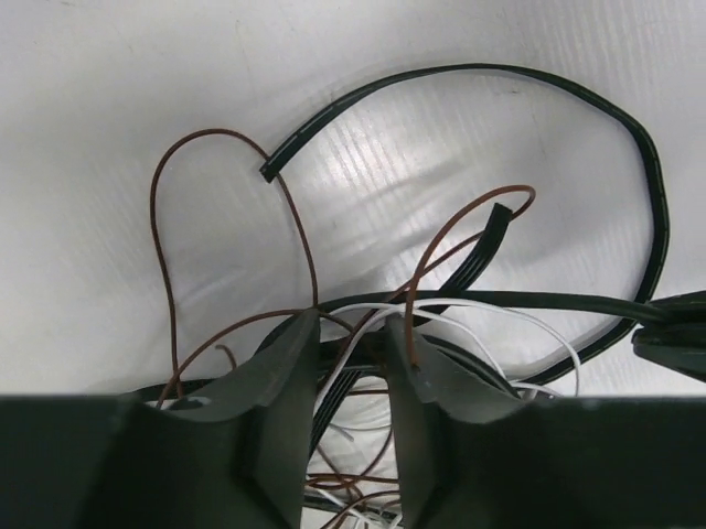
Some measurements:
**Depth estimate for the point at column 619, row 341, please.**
7.6 inches.

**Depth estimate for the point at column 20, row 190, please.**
5.7 inches.

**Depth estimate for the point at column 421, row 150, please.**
6.2 inches.

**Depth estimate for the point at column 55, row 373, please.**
6.5 inches.

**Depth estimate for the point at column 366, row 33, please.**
5.7 inches.

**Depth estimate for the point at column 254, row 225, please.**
6.3 inches.

